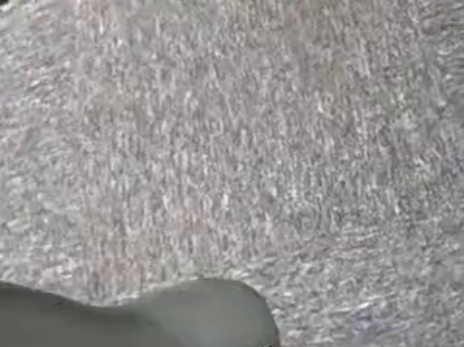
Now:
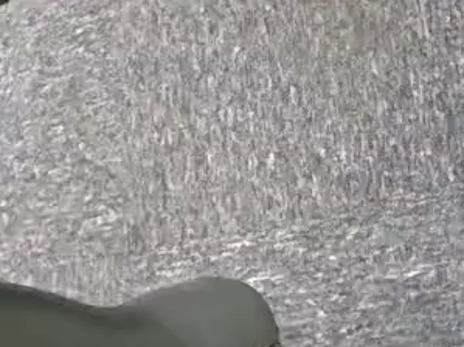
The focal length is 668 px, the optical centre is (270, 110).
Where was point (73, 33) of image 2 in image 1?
[29, 85]
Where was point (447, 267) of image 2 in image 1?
[397, 297]
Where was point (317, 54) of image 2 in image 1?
[265, 97]
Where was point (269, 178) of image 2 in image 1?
[224, 219]
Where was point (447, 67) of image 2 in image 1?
[388, 104]
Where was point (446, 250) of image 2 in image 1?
[395, 280]
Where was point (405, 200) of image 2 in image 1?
[355, 234]
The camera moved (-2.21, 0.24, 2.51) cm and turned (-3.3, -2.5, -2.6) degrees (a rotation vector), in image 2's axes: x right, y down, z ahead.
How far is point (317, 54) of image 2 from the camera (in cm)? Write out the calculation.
In image 1: (265, 97)
Lens distortion: small
With the camera's turn undone = (265, 97) rotated by (3.3, 2.5, 2.6) degrees = (296, 59)
Parallax in x = 296 - 317 = -21 px
Pixels from centre = 296 - 270 = 26 px
Depth = (focal length * move right - pixels from centre * move ahead) / parallax = (668 * (-2.21) - 26 * 2.51) / (-21) = (-1476.28 - 65.26) / (-21) = -1541.54 / (-21) = 73.4 cm
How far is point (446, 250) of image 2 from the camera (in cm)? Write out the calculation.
In image 1: (395, 280)
Lens distortion: small
With the camera's turn undone = (395, 280) rotated by (3.3, 2.5, 2.6) degrees = (417, 247)
Parallax in x = 417 - 446 = -29 px
Pixels from centre = 417 - 270 = 147 px
Depth = (focal length * move right - pixels from centre * move ahead) / parallax = (668 * (-2.21) - 147 * 2.51) / (-29) = (-1476.28 - 368.97) / (-29) = -1845.25 / (-29) = 63.6 cm
